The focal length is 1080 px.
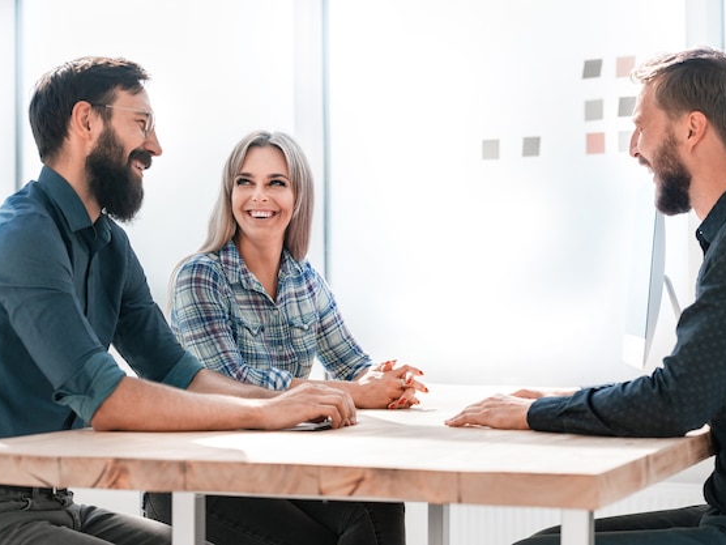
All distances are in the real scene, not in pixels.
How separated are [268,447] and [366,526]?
86 centimetres

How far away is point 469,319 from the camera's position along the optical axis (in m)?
3.88

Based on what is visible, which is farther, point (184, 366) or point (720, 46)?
point (720, 46)

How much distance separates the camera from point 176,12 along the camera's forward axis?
4.20 meters

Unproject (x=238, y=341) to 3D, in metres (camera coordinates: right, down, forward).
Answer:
(-0.31, 0.17, 2.73)

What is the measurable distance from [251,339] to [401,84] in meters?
1.55

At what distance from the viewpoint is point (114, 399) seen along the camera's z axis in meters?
1.70

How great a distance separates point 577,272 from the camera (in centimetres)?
376

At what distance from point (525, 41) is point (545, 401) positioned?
7.47 ft

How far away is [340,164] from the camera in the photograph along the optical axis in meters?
4.04

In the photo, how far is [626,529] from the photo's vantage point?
1934 millimetres

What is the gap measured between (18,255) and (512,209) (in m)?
2.33

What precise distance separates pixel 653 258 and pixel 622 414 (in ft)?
1.71

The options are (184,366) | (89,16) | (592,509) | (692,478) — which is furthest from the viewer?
(89,16)

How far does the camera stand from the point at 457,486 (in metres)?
1.25

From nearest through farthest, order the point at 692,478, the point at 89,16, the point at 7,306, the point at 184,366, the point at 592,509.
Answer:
the point at 592,509 < the point at 7,306 < the point at 184,366 < the point at 692,478 < the point at 89,16

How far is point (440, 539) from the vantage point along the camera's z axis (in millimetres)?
1997

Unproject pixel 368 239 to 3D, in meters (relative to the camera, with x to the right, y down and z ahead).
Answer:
(0.02, -0.12, 4.01)

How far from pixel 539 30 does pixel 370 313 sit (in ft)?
3.86

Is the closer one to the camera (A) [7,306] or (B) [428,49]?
(A) [7,306]

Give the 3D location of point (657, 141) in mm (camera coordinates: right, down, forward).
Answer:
(544, -241, 2004)

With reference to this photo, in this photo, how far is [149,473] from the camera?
1350 mm
